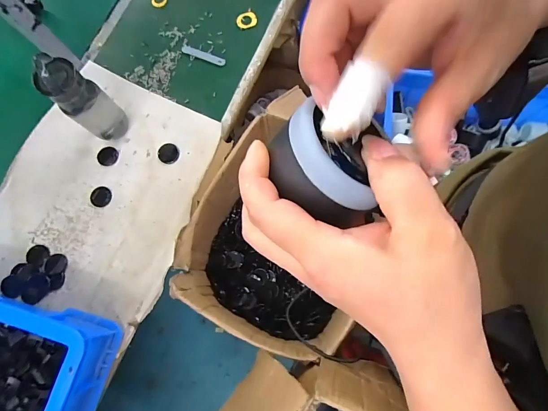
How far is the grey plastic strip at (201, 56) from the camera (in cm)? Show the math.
Opposite edges: (181, 48), (225, 63)
True size ≈ 9.2 cm
Size in pixels = √((225 - 181)² + (63 - 48)²) = 46 px
Focal length ≈ 330 px
Depth = focal length × true size / size in pixels = 330 × 9.2 / 46 = 66.0 cm
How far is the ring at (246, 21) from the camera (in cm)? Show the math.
Opposite edges: (235, 20), (257, 20)
True size ≈ 4.4 cm
Size in pixels = 257 - 235 = 22 px
Depth = focal length × true size / size in pixels = 330 × 4.4 / 22 = 66.0 cm
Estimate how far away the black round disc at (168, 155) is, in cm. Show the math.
Opposite edges: (157, 153), (179, 153)
True size ≈ 4.0 cm
Size in pixels = 179 - 157 = 22 px
Depth = focal length × true size / size in pixels = 330 × 4.0 / 22 = 60.0 cm
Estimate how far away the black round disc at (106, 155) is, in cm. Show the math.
Opposite edges: (96, 156), (118, 156)
True size ≈ 4.1 cm
Size in pixels = 118 - 96 = 22 px
Depth = focal length × true size / size in pixels = 330 × 4.1 / 22 = 61.5 cm
